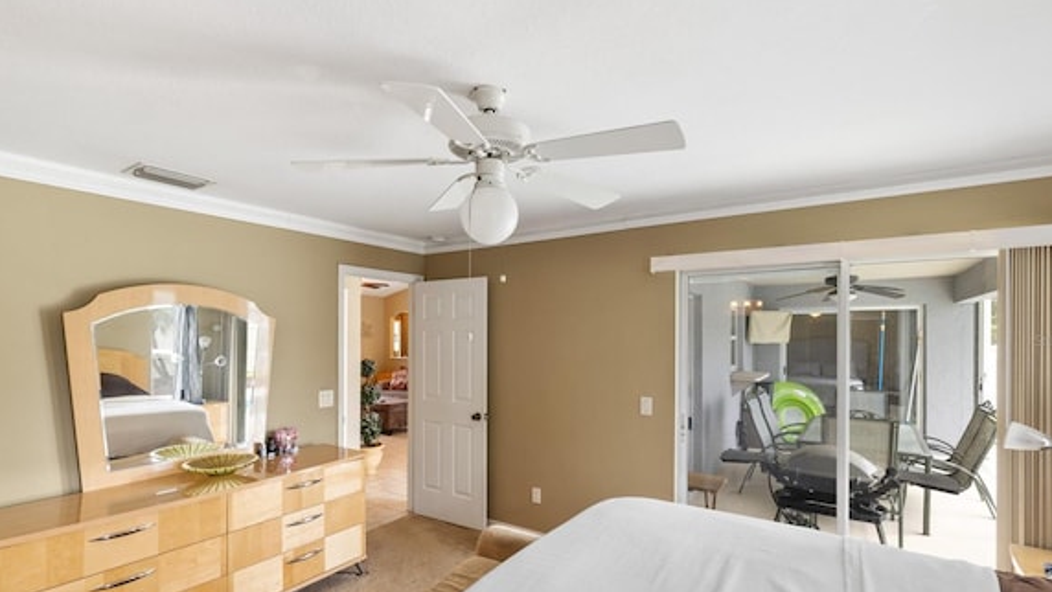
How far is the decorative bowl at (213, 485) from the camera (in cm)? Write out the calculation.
Endpoints: (182, 490), (253, 479)
Real size ≈ 38.3 cm
Apparent size = √((253 - 182)² + (490 - 479)²) = 72 px
Focal length ≈ 510 px
Depth = focal length × real size / apparent size = 510 × 38.3 / 72 = 271.3 cm
